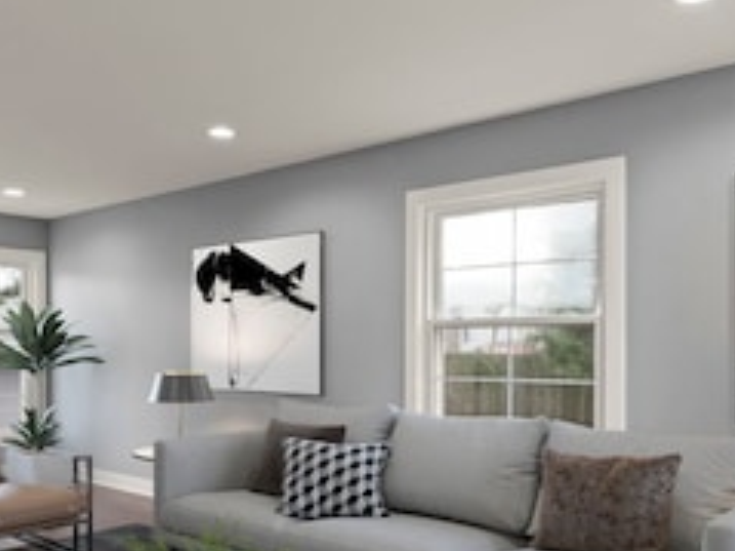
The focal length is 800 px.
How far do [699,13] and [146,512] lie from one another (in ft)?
15.8

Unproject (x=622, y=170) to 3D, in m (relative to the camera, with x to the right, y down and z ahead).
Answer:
(1.23, -0.48, 3.81)

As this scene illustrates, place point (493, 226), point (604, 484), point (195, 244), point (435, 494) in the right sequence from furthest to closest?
point (195, 244) > point (493, 226) > point (435, 494) > point (604, 484)

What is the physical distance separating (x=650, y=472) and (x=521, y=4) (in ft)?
5.89

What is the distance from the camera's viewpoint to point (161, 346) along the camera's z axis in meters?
6.46

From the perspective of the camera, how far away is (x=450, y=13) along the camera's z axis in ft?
10.1

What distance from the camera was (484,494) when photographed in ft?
11.4

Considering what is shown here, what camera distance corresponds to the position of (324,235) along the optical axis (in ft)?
17.1

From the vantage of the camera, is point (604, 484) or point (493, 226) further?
point (493, 226)

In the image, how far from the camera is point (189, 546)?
3904mm

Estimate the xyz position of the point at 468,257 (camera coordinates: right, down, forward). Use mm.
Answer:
(589, -87, 4522)

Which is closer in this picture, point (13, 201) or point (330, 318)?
point (330, 318)

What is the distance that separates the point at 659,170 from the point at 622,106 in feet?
1.29

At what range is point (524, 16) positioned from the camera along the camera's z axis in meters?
3.08

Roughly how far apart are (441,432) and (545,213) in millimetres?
1291

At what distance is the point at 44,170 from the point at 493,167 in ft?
10.5

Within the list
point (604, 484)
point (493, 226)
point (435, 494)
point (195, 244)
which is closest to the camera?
point (604, 484)

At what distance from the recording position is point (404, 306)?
4689mm

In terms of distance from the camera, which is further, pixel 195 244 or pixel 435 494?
pixel 195 244

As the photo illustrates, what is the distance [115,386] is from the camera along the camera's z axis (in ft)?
22.6

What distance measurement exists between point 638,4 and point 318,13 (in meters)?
1.17

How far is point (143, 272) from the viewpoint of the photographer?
665 cm

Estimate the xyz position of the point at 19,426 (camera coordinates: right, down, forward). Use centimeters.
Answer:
(-310, 139, 733)
